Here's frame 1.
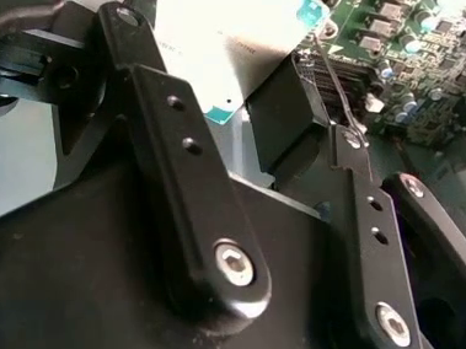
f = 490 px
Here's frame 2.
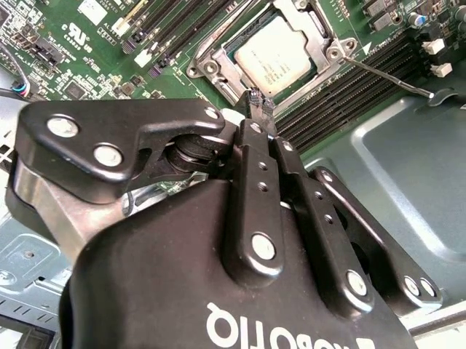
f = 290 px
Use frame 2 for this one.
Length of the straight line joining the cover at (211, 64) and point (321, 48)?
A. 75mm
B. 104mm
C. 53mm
A
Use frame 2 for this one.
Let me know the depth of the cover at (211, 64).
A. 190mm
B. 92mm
A
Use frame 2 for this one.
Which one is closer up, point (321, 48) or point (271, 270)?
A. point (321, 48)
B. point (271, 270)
B
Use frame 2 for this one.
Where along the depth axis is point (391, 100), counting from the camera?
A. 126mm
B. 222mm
B
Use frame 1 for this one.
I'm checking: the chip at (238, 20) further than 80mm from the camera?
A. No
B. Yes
B
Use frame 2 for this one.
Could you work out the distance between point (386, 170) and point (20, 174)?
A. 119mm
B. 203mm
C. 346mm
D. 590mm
B
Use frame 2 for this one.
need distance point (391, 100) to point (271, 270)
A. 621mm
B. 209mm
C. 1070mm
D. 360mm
B
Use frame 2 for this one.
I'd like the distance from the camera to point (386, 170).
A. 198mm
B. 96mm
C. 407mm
A
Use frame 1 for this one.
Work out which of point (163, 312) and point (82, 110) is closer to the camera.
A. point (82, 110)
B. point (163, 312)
B
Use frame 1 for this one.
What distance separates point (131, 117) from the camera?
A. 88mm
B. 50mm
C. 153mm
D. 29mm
A
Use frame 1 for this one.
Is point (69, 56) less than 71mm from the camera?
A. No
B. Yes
A
